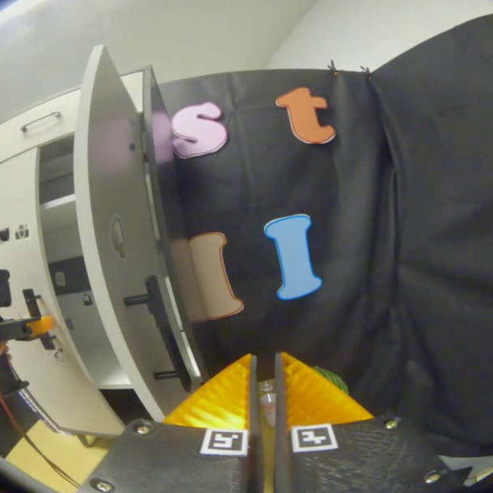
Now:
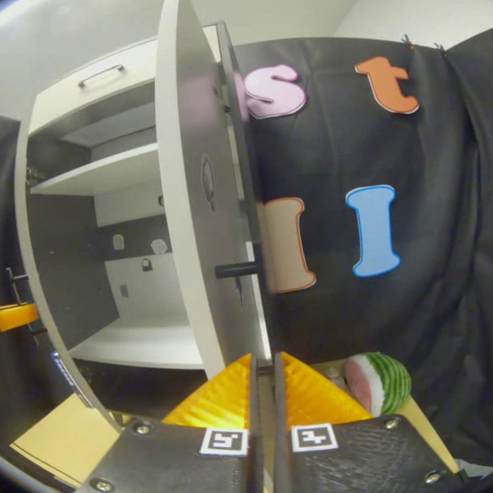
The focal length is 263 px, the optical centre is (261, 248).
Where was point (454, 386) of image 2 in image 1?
[402, 391]
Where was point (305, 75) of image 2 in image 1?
[228, 112]
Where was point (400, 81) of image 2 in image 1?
[318, 110]
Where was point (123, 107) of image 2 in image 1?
[62, 152]
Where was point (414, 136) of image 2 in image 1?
[330, 164]
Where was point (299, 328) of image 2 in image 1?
[233, 350]
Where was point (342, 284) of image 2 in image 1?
[269, 308]
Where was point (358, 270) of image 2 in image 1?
[282, 293]
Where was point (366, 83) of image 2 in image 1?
[285, 116]
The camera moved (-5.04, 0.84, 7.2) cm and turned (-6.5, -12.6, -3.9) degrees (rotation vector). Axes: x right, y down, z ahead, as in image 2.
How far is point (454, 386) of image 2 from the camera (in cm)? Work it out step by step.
In image 1: (402, 391)
Lens distortion: too large to triangulate
Depth ≈ 72.8 cm
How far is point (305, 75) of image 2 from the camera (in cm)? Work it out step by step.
In image 1: (228, 112)
Lens distortion: too large to triangulate
Depth ≈ 68.3 cm
